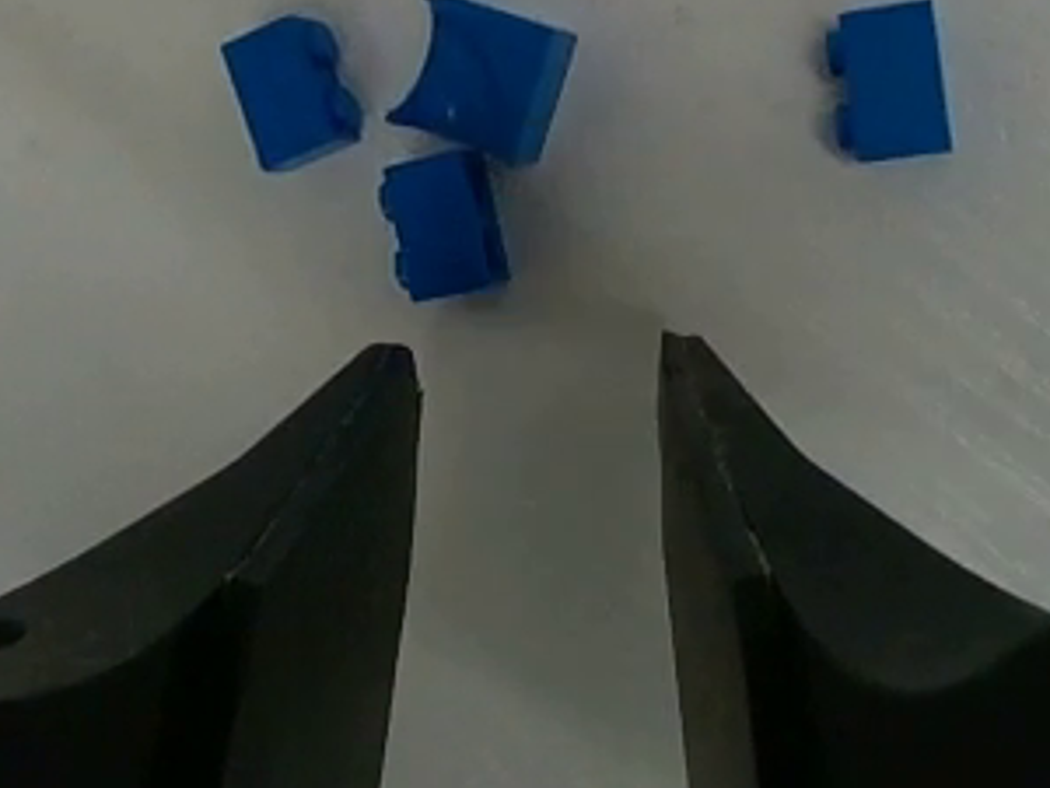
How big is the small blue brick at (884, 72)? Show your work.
True size ≈ 1.5 cm
Edge pixels: (876, 9), (896, 154)
Size in pixels = sqrt((896 - 876)^2 + (154 - 9)^2) = 146 px
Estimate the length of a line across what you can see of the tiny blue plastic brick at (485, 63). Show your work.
True size ≈ 1.6 cm
Edge pixels: (459, 143), (503, 10)
Size in pixels = sqrt((503 - 459)^2 + (143 - 10)^2) = 140 px
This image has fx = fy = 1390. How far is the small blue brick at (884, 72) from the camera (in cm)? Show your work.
Distance from the camera = focal length * true size / size in pixels = 1390 * 1.5 / 146 = 14.3 cm
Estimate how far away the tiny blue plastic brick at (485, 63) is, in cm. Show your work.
Distance from the camera = focal length * true size / size in pixels = 1390 * 1.6 / 140 = 15.9 cm
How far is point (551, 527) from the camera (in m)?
0.160
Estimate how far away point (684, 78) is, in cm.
15.3
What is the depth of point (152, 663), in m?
0.067
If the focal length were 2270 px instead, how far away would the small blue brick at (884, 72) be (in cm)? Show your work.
Distance from the camera = focal length * true size / size in pixels = 2270 * 1.5 / 146 = 23.3 cm
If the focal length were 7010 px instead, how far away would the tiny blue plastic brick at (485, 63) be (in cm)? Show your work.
Distance from the camera = focal length * true size / size in pixels = 7010 * 1.6 / 140 = 80.1 cm
